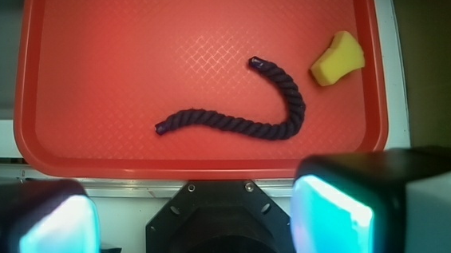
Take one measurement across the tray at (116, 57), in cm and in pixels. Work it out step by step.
Real span ≈ 41.1 cm
Edge pixels: (20, 49), (379, 49)
Apparent span = 379 - 20 = 359 px
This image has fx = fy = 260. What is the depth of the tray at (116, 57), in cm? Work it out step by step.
Depth = focal length * real span / apparent span = 260 * 41.1 / 359 = 29.8 cm
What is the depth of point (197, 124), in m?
0.29
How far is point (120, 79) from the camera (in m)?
0.30
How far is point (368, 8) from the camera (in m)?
0.30
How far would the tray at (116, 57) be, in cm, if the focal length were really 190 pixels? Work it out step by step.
Depth = focal length * real span / apparent span = 190 * 41.1 / 359 = 21.8 cm
